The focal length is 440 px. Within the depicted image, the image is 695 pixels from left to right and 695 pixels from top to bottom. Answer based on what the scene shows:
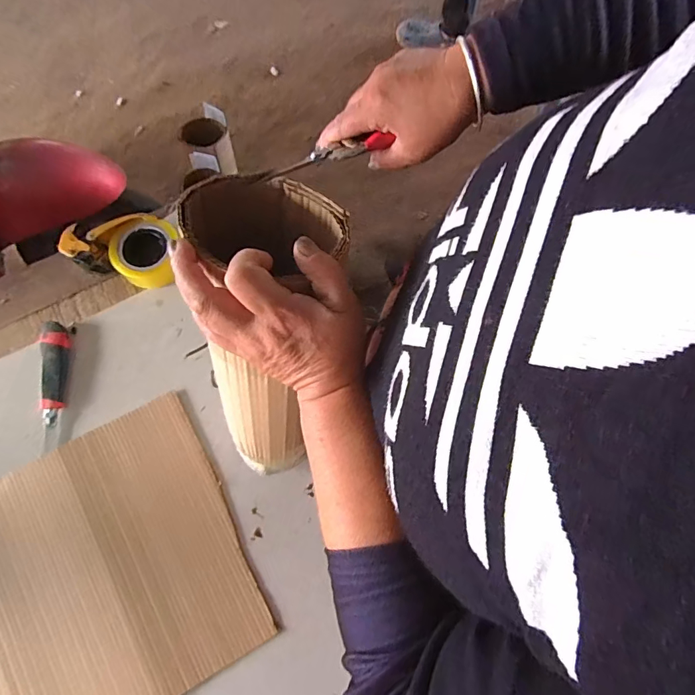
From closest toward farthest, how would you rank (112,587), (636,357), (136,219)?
(636,357) → (112,587) → (136,219)

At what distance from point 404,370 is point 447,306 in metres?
0.048

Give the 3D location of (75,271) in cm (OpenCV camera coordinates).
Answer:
(-48.2, -13.4, 78.1)

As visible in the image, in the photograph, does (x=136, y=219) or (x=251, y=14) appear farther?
(x=251, y=14)

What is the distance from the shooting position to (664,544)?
5.36 inches

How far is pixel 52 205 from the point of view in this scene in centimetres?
102.6

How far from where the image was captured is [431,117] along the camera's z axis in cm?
34.4

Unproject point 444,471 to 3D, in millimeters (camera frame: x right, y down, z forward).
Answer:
(47, 60, 214)

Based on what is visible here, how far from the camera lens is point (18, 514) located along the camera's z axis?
26.74 inches

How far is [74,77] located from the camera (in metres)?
1.778

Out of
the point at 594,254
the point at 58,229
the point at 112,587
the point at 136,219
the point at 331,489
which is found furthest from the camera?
the point at 58,229

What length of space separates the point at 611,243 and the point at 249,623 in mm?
693

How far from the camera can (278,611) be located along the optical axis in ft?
2.157

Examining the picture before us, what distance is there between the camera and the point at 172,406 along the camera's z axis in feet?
2.376

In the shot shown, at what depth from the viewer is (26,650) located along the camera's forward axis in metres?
0.639

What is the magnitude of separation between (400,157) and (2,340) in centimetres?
74.4

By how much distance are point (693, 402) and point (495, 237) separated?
123mm

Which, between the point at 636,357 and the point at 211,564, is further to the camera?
the point at 211,564

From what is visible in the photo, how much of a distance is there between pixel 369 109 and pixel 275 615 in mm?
672

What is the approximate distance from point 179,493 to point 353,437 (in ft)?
1.613

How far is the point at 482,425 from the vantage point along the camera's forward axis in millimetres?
204

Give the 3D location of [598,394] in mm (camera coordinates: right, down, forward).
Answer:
(93, 18, 163)
